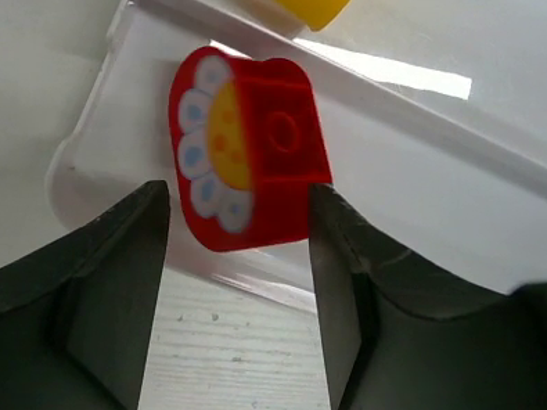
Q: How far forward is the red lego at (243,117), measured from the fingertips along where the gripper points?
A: 0.024 meters
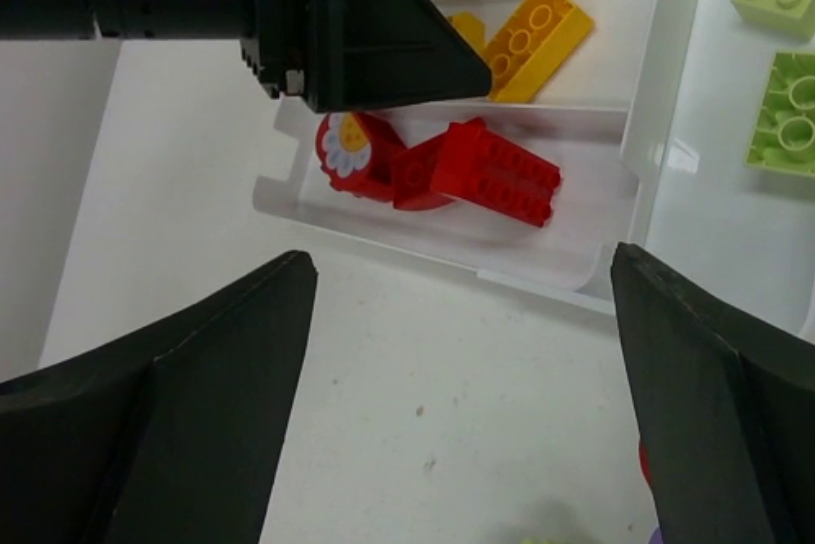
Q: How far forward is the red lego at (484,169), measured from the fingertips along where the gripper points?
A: 0.099 meters
